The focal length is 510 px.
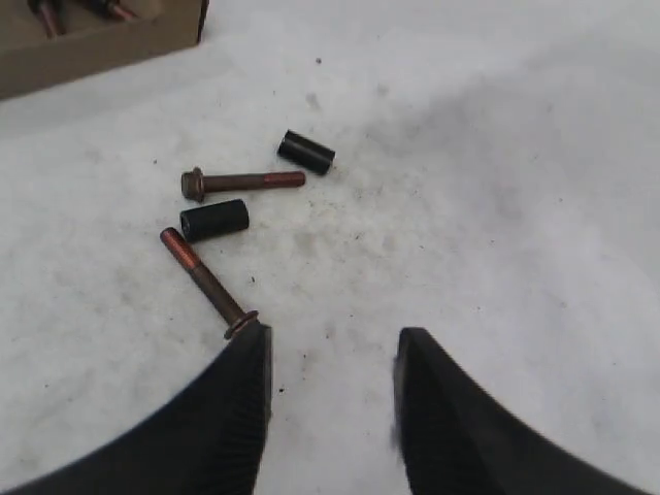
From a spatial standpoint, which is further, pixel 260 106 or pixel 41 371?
pixel 260 106

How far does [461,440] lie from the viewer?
74mm

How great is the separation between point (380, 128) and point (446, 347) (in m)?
0.160

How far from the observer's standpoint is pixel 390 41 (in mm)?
416

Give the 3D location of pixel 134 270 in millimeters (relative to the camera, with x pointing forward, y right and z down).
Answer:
(263, -101, 23)

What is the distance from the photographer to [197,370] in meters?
0.249

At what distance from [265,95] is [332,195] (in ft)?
0.284

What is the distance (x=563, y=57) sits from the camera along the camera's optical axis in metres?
0.483

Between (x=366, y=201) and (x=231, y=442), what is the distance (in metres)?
0.257

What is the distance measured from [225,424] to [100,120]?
26.8 centimetres

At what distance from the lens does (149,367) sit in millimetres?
243

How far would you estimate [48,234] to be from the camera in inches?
10.16

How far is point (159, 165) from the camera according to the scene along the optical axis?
11.67 inches

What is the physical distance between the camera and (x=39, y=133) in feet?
0.928

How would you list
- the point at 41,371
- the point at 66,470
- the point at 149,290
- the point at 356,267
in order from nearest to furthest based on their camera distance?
1. the point at 66,470
2. the point at 41,371
3. the point at 149,290
4. the point at 356,267

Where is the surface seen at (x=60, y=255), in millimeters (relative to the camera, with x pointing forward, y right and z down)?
(255, -134, 15)

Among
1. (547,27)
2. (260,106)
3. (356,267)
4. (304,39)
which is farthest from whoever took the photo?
(547,27)

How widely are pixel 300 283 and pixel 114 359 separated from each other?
101 mm

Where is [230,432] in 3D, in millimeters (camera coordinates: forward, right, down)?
(80, -16, 32)

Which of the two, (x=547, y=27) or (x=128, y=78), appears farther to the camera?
(x=547, y=27)

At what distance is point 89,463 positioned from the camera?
64 millimetres

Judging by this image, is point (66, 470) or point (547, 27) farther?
point (547, 27)

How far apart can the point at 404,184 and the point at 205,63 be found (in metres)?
0.157
